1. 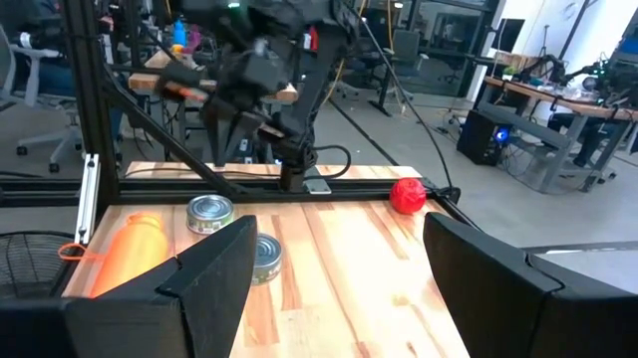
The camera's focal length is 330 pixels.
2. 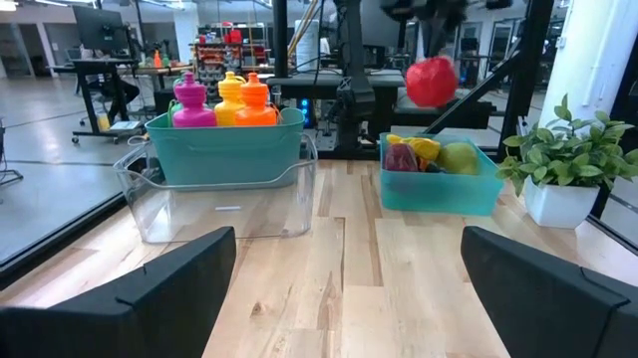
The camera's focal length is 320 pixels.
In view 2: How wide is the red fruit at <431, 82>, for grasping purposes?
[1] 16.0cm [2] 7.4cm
[2] 7.4cm
